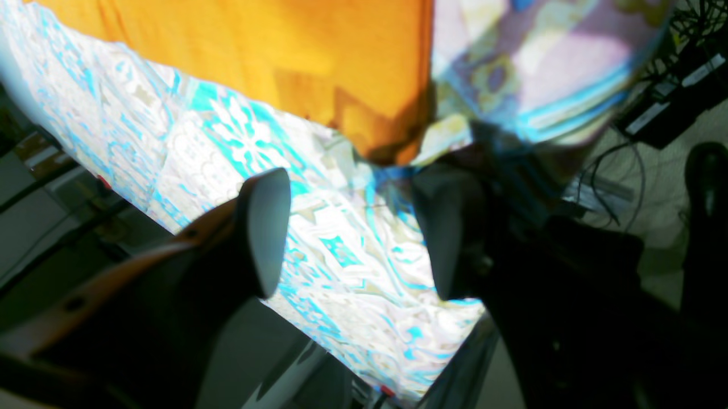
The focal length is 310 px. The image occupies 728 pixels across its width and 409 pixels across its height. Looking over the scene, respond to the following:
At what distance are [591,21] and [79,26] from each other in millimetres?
307

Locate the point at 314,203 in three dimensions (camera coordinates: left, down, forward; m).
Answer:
(0.033, -0.003, 0.186)

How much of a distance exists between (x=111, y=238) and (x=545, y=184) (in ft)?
9.830

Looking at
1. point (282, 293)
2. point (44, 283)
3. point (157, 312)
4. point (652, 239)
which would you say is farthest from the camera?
point (44, 283)

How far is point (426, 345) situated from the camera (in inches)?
8.58

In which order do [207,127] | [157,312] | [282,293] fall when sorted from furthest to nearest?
[282,293] → [207,127] → [157,312]

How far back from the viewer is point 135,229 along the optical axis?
240.9 centimetres

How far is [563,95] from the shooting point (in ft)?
0.246

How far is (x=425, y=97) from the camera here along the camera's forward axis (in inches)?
3.78

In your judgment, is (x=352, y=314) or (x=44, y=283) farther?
(x=44, y=283)

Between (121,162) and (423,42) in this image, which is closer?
(423,42)

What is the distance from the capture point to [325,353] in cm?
218.2

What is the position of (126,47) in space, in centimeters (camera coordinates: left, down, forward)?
(15.6, -10.4, 19.5)

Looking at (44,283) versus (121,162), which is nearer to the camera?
(121,162)

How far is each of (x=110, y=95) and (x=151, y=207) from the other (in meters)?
0.324

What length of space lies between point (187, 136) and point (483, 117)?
0.226m

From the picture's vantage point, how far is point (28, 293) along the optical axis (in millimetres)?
2122

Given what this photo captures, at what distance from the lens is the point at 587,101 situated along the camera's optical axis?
74mm

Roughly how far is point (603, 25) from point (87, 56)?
34.6 centimetres

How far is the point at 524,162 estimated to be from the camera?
0.086 m

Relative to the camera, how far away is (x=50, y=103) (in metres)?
0.476

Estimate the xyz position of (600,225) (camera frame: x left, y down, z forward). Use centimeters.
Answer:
(-64.7, 4.9, 85.4)

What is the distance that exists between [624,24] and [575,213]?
95.6 cm
